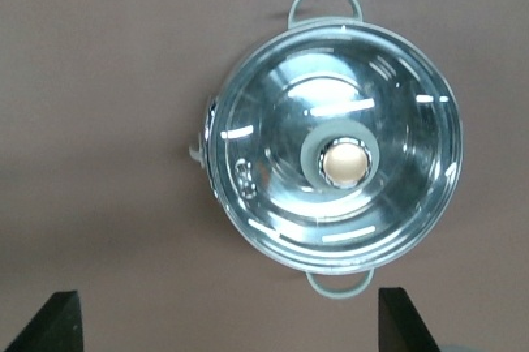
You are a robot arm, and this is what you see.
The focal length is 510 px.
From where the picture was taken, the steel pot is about 16.7 inches away.
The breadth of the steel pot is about 9.7 inches.
